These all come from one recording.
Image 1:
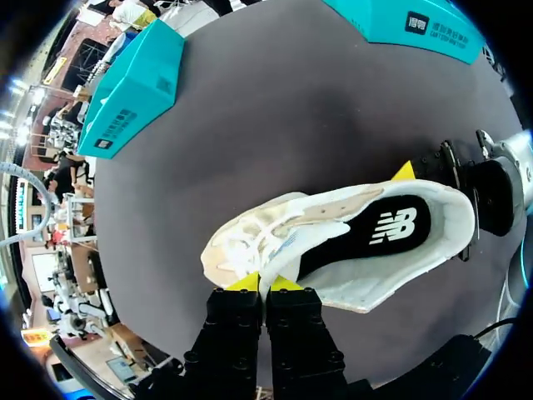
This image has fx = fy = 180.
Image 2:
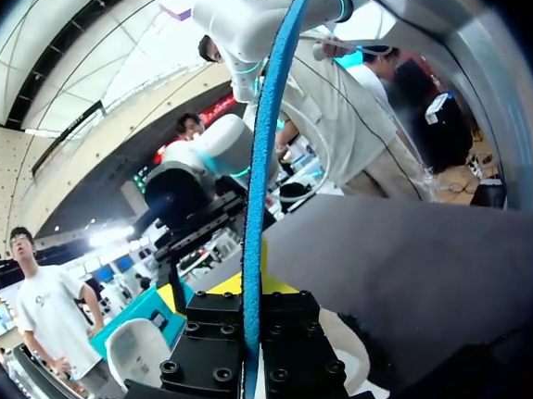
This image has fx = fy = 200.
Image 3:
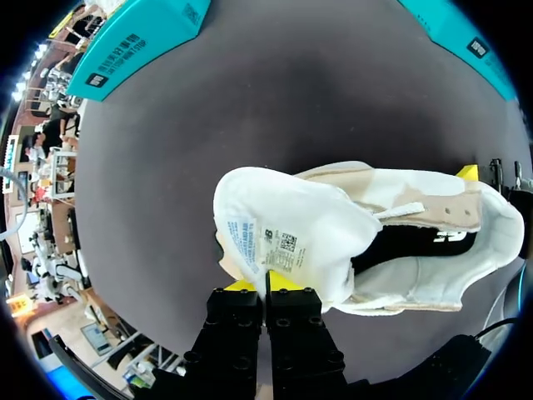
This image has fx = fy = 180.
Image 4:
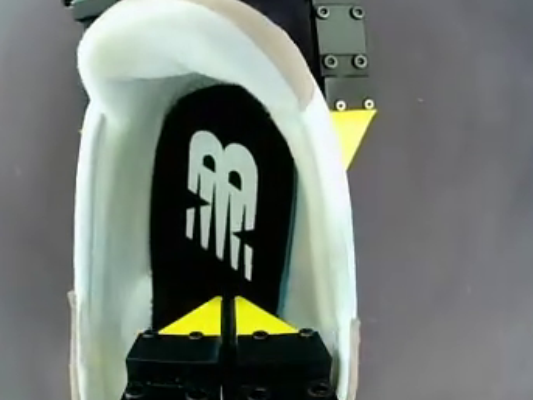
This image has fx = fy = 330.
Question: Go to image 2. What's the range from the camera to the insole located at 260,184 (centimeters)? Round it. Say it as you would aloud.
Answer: seven centimetres

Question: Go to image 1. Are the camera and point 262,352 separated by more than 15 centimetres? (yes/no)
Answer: yes

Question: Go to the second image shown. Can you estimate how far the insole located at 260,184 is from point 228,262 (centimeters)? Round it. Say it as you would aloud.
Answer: eighty-nine centimetres

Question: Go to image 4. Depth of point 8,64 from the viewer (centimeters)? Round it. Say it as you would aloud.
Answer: seventeen centimetres

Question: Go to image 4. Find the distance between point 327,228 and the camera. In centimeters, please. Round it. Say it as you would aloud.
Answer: eight centimetres

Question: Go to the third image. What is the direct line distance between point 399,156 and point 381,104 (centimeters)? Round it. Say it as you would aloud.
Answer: six centimetres

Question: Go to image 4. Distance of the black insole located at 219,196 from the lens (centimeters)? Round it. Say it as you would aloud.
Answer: thirteen centimetres

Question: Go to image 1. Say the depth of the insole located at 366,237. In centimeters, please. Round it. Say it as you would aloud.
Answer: sixteen centimetres

